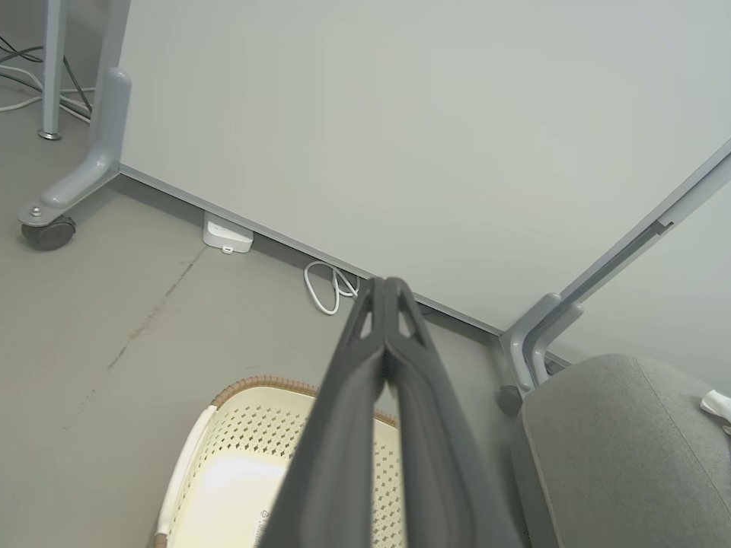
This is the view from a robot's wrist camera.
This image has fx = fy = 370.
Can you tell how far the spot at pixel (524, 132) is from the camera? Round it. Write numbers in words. Sixty-two centimetres
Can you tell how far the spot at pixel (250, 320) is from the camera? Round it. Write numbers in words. Sixty-nine centimetres
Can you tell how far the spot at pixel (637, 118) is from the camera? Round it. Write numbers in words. Fifty-nine centimetres
